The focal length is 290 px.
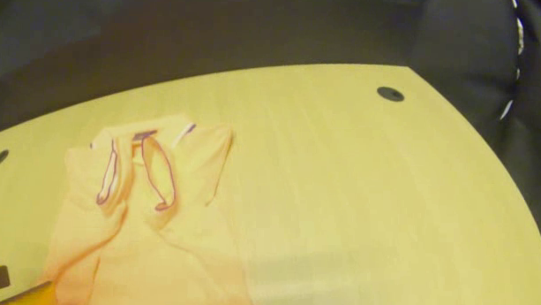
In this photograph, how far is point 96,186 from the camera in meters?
0.306

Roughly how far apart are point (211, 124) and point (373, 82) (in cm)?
34.9

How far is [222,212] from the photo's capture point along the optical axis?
0.281 meters

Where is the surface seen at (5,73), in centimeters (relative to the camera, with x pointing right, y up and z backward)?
(-56.0, 27.4, -45.0)

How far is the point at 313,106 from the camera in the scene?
472mm

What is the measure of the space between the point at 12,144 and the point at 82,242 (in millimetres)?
492

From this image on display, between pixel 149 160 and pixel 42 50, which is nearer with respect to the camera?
pixel 149 160

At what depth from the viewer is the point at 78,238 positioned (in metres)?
0.246

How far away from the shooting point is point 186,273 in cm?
21.9

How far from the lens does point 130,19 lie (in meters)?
0.464

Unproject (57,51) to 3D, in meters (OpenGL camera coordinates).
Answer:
(-0.401, 0.282, -0.463)

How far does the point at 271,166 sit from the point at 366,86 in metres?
0.328

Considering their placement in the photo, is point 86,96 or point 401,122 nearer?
point 401,122

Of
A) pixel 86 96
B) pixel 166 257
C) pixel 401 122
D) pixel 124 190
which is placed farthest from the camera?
pixel 86 96

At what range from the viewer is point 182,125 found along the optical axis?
0.413 meters

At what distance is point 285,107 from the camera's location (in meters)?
0.471

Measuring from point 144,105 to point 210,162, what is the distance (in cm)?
26.3

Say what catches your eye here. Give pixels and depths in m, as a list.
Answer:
- table (386, 224): 0.277 m
- shirt (154, 261): 0.228 m
